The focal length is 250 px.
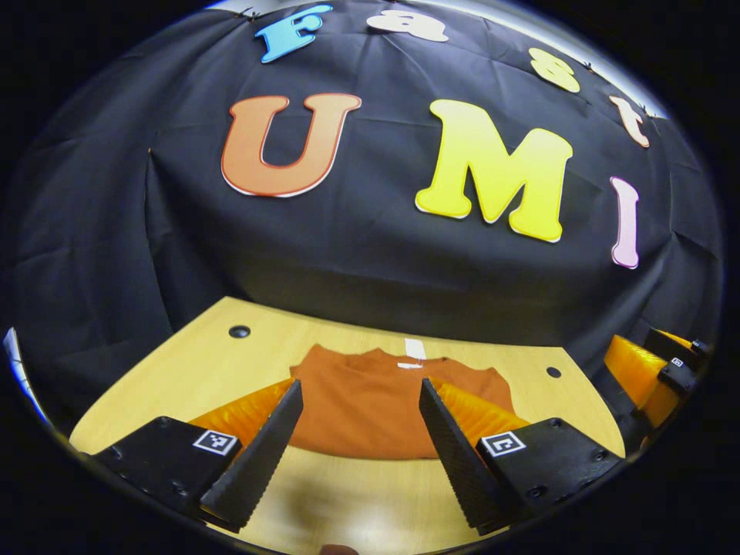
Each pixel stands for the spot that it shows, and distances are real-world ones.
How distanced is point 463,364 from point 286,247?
483 millimetres

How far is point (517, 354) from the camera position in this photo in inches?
20.88

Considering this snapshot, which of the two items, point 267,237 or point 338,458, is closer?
point 338,458

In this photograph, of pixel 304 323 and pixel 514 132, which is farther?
pixel 304 323

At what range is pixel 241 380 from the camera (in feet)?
1.204

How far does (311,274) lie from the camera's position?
1.705ft

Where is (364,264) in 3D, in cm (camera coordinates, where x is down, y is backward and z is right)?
(-2.9, -48.8, -1.1)

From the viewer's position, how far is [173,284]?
0.558 meters

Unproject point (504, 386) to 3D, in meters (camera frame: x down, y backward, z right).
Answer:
(0.250, -0.402, 0.274)

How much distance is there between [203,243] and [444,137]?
61.3 cm

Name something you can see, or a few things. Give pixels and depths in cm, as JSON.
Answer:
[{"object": "white tag", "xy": [414, 349], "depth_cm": 52.9}, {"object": "table", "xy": [186, 378], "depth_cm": 32.9}, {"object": "garment", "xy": [370, 401], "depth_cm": 35.8}]

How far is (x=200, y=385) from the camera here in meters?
0.327

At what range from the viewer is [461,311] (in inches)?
20.62

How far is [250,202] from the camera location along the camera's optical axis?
1.501 ft

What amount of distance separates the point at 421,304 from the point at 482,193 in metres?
0.291

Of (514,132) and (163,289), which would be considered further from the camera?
(163,289)

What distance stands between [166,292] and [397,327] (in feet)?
2.278

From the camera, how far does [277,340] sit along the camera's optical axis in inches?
19.48
